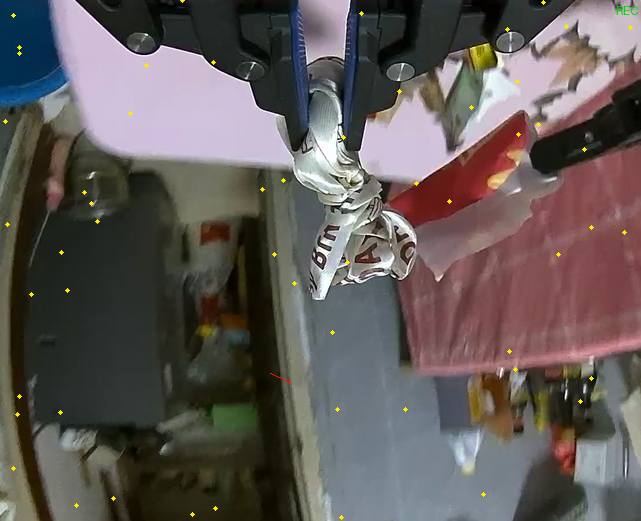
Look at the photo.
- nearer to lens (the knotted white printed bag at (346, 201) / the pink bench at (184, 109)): The knotted white printed bag.
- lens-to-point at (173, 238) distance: 136.3 centimeters.
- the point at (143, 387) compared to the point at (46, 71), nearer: The point at (46, 71).
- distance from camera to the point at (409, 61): 6.9 centimeters.
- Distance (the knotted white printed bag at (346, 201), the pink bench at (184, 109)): 19.5 centimeters.
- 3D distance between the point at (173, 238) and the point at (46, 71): 116.1 centimeters.
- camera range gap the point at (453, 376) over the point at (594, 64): 42.0 centimeters.
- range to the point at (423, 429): 73.3 centimeters.
